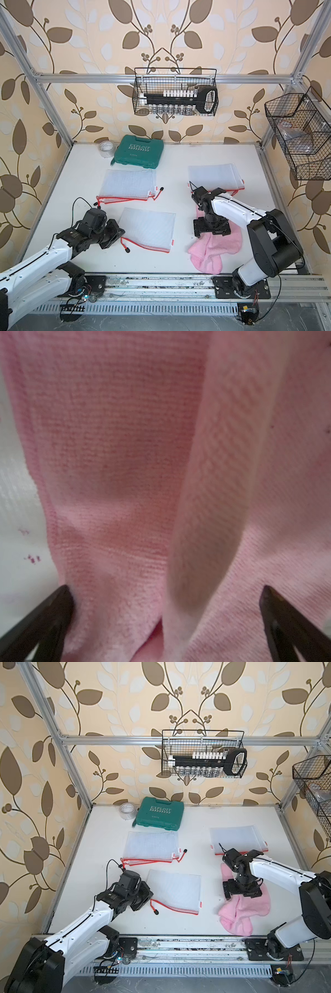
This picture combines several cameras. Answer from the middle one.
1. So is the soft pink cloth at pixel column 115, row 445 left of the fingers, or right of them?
Pretty sure it's left.
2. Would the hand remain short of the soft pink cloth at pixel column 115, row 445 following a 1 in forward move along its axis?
No
